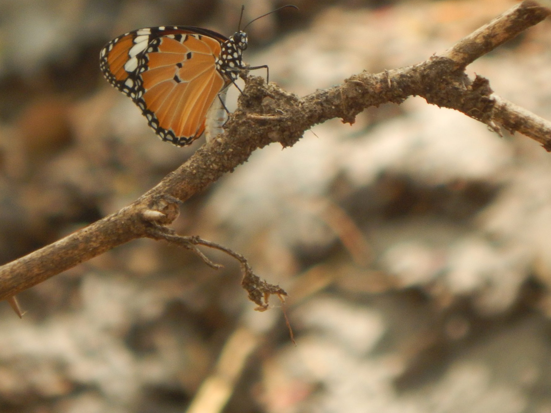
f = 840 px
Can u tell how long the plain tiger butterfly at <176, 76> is Approx. 3.9 centimeters
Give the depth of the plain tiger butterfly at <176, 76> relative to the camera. Approx. 20.0 centimeters
